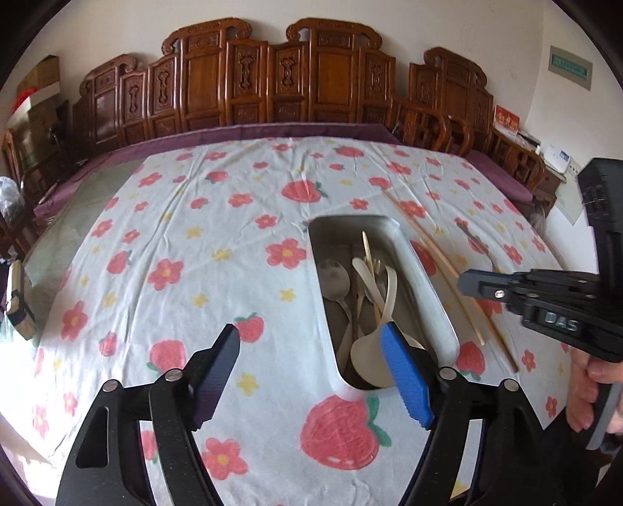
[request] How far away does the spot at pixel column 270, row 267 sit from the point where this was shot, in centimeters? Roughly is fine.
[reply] The spot at pixel column 270, row 267 sits about 30 cm away.
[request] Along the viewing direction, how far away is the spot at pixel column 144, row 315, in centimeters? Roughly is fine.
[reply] It's about 24 cm away.
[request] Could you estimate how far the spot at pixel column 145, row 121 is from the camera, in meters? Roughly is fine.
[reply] 0.94 m.
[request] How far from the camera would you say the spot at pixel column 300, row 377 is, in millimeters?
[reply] Depth: 214 mm.
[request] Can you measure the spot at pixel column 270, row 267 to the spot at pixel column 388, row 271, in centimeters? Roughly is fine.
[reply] Just about 15 cm.
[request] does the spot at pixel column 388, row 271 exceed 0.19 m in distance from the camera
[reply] Yes.
